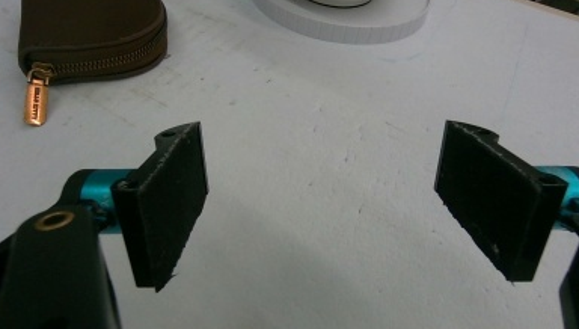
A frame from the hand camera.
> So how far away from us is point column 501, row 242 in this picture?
8.4 cm.
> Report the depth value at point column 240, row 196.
16.6 cm.
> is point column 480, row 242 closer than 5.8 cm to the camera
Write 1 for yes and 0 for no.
0
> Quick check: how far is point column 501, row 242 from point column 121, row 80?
22.0 cm.
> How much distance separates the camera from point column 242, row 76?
22.5 cm.
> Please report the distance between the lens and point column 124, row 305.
13.0 cm.
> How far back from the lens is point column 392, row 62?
25.1 cm.
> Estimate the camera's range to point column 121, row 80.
21.1 cm.
